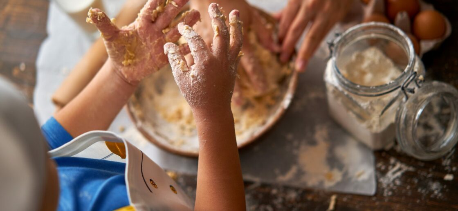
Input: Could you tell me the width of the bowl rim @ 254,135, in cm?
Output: 22.0
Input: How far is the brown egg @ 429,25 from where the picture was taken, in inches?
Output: 31.9
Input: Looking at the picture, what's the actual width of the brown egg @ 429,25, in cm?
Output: 4.1
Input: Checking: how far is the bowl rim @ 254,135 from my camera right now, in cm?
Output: 79.9
